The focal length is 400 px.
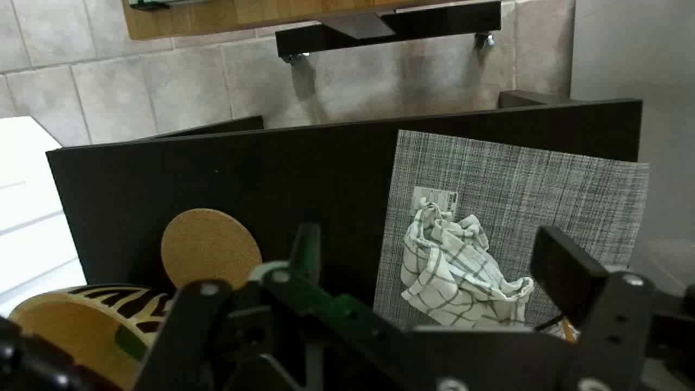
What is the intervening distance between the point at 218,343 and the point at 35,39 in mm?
1869

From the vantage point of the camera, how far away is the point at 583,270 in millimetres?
126

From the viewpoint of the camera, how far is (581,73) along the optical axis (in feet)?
3.693

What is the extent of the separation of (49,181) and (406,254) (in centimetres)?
144.8

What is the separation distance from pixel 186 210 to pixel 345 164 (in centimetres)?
28.1

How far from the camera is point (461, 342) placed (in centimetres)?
9.2

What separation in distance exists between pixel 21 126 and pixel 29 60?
0.809ft

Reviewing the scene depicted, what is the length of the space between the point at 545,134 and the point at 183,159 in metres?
0.523

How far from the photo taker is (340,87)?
51.63 inches

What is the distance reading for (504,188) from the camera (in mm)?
533

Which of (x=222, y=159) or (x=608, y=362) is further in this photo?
(x=222, y=159)

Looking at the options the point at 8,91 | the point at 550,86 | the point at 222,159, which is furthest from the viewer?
the point at 8,91

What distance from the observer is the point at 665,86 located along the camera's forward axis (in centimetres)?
75.5

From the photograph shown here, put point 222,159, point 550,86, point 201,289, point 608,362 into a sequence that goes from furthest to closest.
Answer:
point 550,86 → point 222,159 → point 201,289 → point 608,362

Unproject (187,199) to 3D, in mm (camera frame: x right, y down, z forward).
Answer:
(-262, 3, 644)

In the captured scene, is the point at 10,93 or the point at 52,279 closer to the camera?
the point at 52,279

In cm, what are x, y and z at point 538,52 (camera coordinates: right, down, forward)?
(55.5, -42.6, 117.4)

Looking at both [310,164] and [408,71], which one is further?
[408,71]

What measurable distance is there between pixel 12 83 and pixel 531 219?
1.889 meters

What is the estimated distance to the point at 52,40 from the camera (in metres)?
1.447

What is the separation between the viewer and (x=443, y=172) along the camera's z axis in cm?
54.3

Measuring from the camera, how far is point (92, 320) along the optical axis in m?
0.703

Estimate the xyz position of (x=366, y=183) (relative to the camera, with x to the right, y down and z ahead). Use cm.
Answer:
(2.4, -2.0, 57.3)
